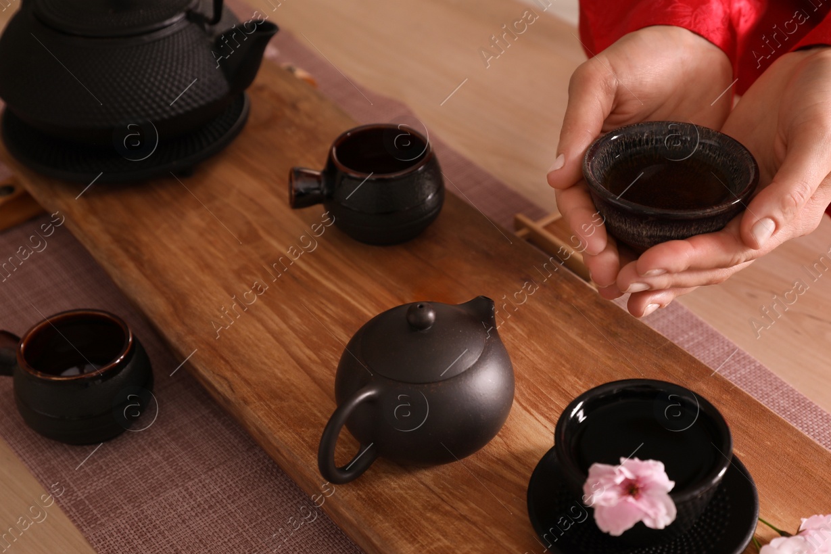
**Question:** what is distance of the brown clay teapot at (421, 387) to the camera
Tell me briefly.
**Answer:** 52.9 cm or so.

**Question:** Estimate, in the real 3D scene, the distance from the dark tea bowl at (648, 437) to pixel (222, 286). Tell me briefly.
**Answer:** approx 26.6 cm

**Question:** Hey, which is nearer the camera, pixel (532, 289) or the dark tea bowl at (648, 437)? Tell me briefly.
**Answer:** That would be the dark tea bowl at (648, 437).

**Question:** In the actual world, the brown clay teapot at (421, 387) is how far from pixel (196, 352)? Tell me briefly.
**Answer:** Roughly 15.3 cm.

